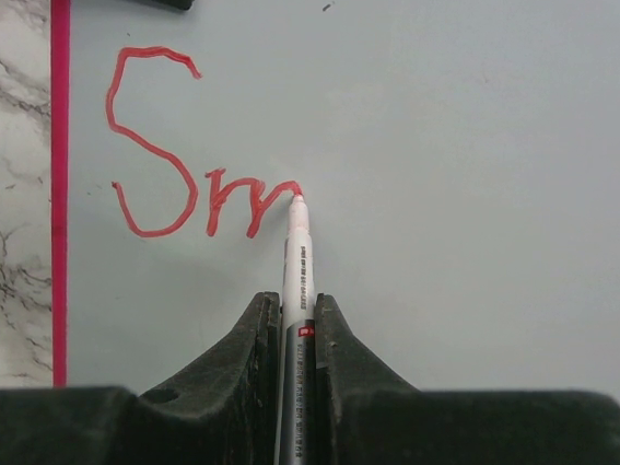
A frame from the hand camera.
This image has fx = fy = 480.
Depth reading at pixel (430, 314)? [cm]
23.9cm

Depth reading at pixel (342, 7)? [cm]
16.9cm

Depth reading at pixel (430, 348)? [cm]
25.0cm

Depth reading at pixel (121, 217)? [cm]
19.5cm

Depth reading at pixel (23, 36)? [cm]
40.0cm

